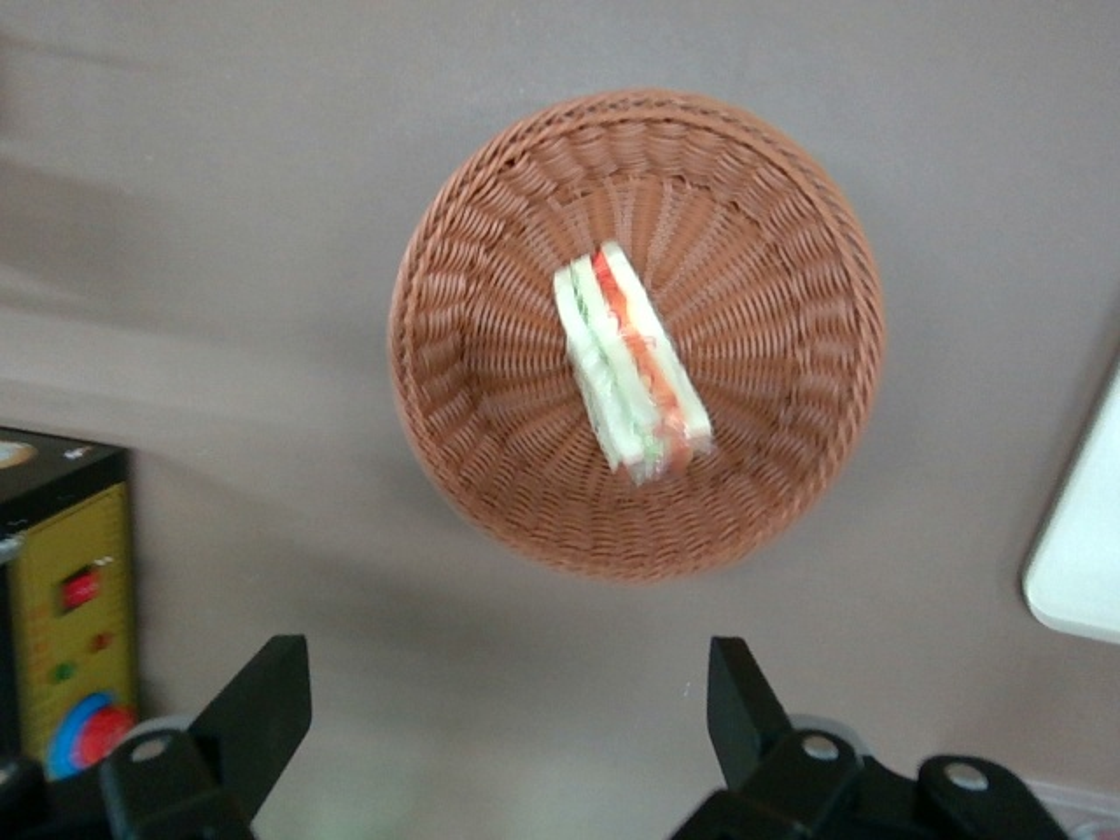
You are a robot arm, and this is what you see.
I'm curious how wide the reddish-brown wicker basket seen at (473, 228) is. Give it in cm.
29.0
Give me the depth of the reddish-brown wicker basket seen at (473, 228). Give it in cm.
41.5
